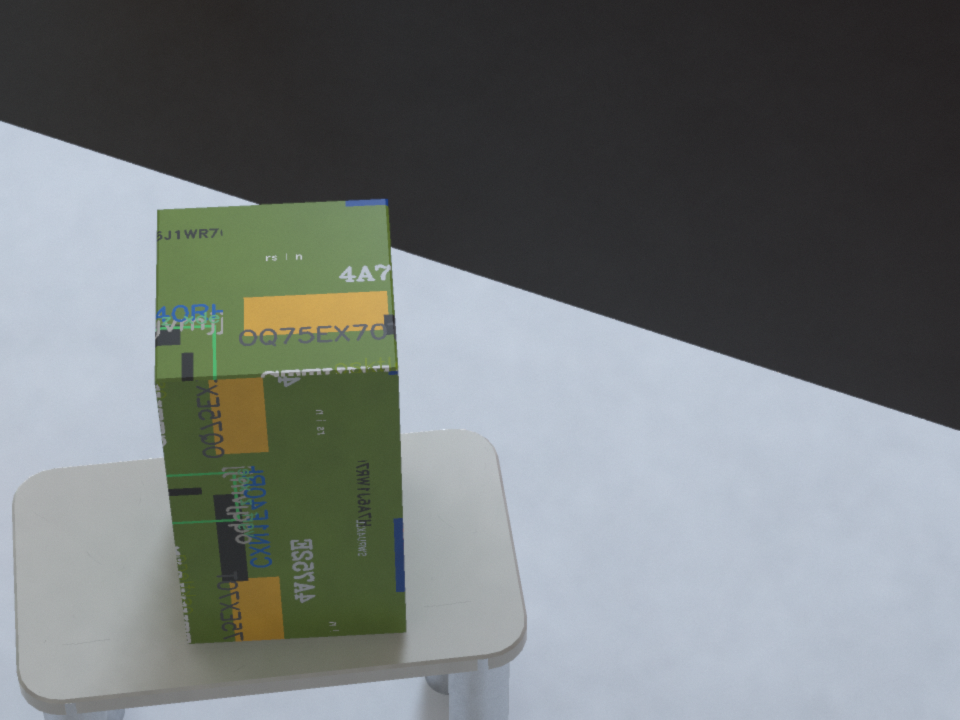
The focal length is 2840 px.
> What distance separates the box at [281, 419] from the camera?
about 83.0 centimeters
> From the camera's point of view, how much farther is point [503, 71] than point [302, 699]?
about 143.0 centimeters
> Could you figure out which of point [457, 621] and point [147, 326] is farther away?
point [147, 326]
